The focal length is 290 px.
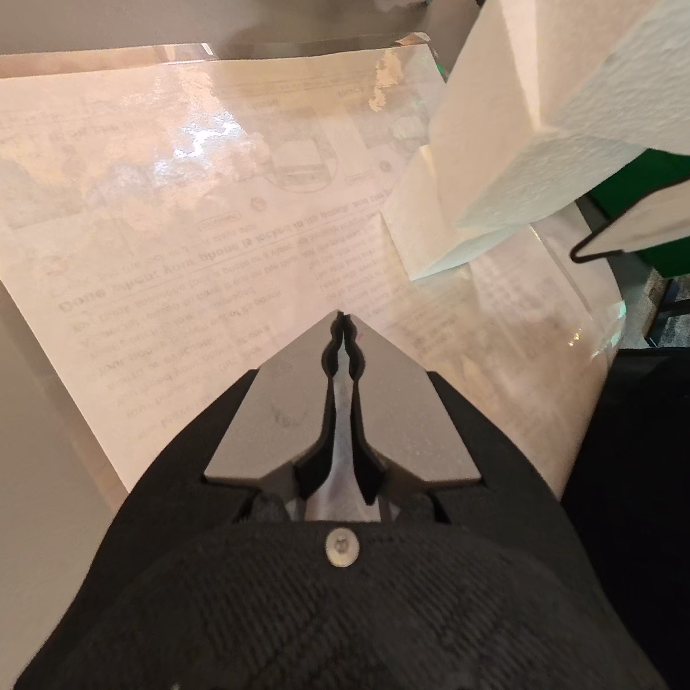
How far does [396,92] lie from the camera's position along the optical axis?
196 mm

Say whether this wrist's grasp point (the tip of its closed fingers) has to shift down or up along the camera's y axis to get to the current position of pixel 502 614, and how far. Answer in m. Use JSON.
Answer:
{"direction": "down", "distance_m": 0.055}

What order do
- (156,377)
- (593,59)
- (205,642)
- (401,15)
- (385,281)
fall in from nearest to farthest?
(205,642)
(593,59)
(156,377)
(385,281)
(401,15)

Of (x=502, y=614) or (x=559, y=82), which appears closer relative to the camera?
(x=502, y=614)

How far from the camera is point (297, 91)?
168 mm

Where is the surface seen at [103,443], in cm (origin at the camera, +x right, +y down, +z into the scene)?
(-9.2, 3.7, 11.0)

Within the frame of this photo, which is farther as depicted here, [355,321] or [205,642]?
[355,321]

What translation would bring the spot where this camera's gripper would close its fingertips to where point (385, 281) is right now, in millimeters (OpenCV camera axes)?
(23, -21, 13)

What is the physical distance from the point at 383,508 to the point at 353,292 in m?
0.11

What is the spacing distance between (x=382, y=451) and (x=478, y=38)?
121mm

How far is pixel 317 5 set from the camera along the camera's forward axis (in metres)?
0.18

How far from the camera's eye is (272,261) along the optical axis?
0.14 m

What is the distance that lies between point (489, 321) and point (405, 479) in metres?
0.15

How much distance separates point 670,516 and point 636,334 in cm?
210.8

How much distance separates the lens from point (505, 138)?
0.282ft

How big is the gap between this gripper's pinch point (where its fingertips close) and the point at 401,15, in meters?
0.24

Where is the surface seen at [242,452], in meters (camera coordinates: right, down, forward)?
(-0.025, 0.026, 0.070)

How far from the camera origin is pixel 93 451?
10.8 centimetres

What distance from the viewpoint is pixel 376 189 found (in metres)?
0.18

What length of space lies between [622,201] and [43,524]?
0.41 m

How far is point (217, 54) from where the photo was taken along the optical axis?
0.15 meters

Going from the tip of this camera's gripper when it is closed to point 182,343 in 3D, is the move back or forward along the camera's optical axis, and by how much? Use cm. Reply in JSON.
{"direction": "back", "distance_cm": 2.7}

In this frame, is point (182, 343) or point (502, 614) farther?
point (182, 343)

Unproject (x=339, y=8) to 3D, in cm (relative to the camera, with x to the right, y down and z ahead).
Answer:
(-0.4, -22.2, 19.1)

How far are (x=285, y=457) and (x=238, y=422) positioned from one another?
0.02 meters

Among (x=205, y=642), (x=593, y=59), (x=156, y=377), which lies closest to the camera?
(x=205, y=642)

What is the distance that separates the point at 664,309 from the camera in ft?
5.70
